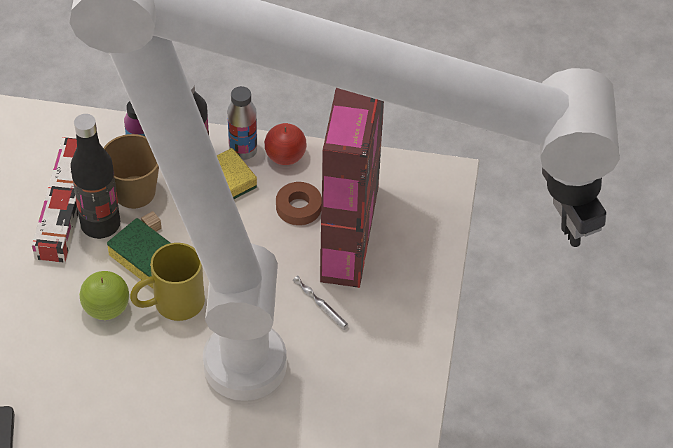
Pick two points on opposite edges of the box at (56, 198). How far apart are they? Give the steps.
Real size ~ 4.9 cm
Opposite edges: (45, 196), (76, 204)
Size in the image = sqrt((76 - 45)**2 + (204 - 196)**2) = 32 px
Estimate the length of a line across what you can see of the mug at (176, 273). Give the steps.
Real size ~ 10.8 cm
Opposite edges: (161, 313), (188, 244)
Size in the image = sqrt((188 - 161)**2 + (313 - 244)**2) = 74 px
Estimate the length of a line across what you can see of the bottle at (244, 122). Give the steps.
Real size ~ 4.2 cm
Opposite edges: (228, 123), (256, 122)
Size in the image = sqrt((256 - 228)**2 + (123 - 122)**2) = 28 px
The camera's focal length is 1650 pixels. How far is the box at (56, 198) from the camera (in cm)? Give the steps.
Depth = focal length * real size / size in the image = 1650 * 4.9 / 32 = 252.7 cm
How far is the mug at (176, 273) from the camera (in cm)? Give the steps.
Depth = focal length * real size / size in the image = 1650 * 10.8 / 74 = 240.8 cm
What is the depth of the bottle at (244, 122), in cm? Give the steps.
Depth = focal length * real size / size in the image = 1650 * 4.2 / 28 = 247.5 cm
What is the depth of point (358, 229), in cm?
230.4
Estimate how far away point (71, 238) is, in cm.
246.0
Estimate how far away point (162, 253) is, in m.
2.348
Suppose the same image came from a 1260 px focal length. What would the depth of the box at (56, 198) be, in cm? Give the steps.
Depth = focal length * real size / size in the image = 1260 * 4.9 / 32 = 192.9 cm
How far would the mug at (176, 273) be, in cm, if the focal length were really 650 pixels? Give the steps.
Depth = focal length * real size / size in the image = 650 * 10.8 / 74 = 94.9 cm
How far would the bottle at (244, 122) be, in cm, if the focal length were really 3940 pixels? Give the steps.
Depth = focal length * real size / size in the image = 3940 * 4.2 / 28 = 591.0 cm
